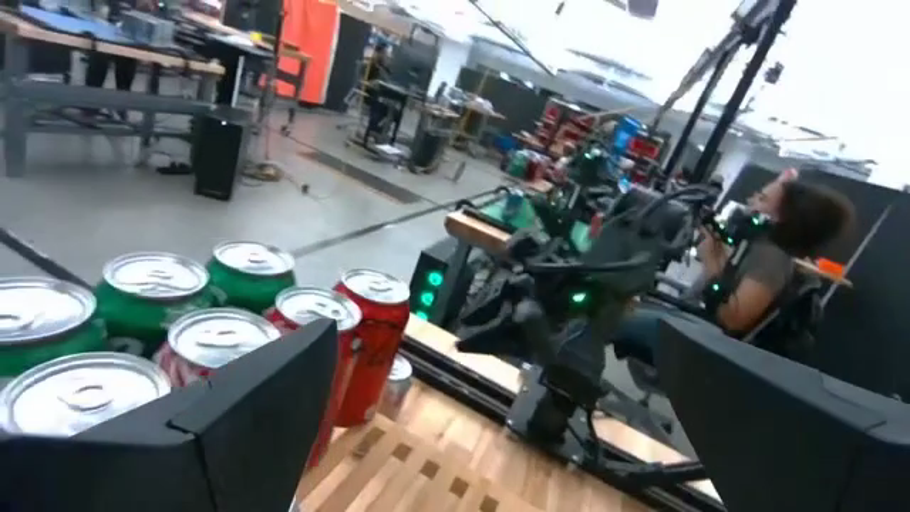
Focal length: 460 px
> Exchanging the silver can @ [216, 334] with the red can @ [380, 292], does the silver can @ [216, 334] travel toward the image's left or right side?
right
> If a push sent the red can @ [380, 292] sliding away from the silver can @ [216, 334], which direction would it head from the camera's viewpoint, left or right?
right
